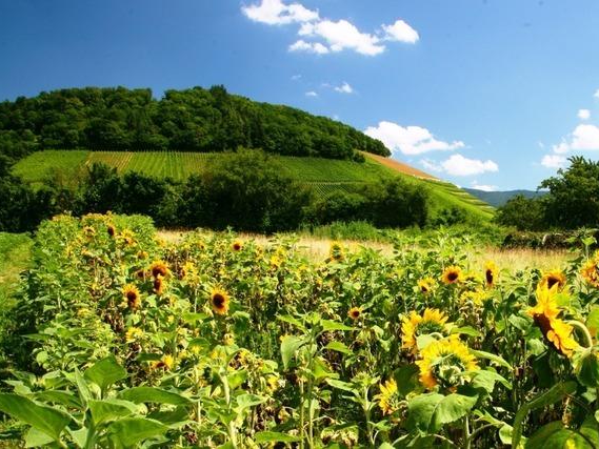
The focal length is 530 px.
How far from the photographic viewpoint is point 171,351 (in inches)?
122

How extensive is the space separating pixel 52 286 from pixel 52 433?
190 inches

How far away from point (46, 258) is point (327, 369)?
202 inches

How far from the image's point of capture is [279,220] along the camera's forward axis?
43466mm

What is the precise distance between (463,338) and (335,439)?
1177 millimetres

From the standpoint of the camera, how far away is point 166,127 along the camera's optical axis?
233 feet

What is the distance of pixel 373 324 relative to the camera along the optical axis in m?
3.98

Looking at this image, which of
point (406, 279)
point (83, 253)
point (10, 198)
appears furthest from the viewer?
point (10, 198)

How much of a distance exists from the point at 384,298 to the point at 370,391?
1.08 meters

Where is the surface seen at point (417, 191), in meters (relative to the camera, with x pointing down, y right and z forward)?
(-2.69, 9.72, 43.50)

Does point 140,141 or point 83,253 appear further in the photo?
point 140,141

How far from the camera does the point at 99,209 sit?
41.3 m

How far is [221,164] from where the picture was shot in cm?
4585

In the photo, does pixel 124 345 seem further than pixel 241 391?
Yes

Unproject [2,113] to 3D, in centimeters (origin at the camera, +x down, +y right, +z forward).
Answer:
(-1442, -3833, 6968)

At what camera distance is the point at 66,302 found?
5.27 meters

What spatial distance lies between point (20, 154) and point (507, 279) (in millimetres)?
66741

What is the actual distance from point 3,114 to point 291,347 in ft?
258

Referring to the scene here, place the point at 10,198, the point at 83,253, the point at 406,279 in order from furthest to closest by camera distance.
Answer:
the point at 10,198
the point at 83,253
the point at 406,279

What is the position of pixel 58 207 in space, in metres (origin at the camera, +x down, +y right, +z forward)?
(-1.25, -17.85, 39.84)

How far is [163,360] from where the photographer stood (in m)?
2.72

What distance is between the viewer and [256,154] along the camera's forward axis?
159 ft

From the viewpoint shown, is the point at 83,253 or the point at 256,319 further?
the point at 83,253
